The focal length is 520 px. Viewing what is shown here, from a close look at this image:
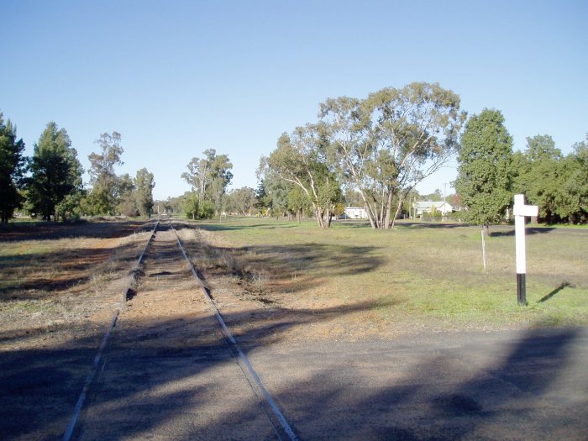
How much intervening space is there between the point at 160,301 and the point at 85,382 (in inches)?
260

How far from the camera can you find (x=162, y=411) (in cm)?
538

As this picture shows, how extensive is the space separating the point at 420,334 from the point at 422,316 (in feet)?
6.29

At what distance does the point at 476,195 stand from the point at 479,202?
0.69 metres

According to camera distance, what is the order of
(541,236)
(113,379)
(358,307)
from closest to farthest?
(113,379)
(358,307)
(541,236)

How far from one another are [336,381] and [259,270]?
15373 mm

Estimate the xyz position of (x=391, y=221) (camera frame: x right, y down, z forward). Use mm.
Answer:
(12223, 106, 65938)

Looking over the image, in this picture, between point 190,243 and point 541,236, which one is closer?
point 190,243

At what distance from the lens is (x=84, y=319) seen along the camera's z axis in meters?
10.5

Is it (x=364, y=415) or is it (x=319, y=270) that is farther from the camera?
(x=319, y=270)

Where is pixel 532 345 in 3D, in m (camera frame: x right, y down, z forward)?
(3.64, 1.91, 7.97)

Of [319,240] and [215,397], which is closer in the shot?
[215,397]

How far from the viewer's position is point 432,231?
5781cm

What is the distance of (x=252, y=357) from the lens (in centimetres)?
746

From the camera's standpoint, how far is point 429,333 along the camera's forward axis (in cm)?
905

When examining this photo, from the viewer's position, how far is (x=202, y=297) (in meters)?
13.3

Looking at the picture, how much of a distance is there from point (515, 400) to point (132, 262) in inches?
753

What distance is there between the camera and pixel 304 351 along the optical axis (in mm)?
7785

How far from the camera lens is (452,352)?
7.62 meters

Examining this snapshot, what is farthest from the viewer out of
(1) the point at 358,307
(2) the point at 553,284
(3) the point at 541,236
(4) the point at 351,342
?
(3) the point at 541,236

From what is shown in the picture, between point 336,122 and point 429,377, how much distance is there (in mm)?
57805

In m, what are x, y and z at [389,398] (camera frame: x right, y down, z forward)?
(1.03, 1.93, 5.68)

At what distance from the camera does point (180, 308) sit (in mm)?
11867
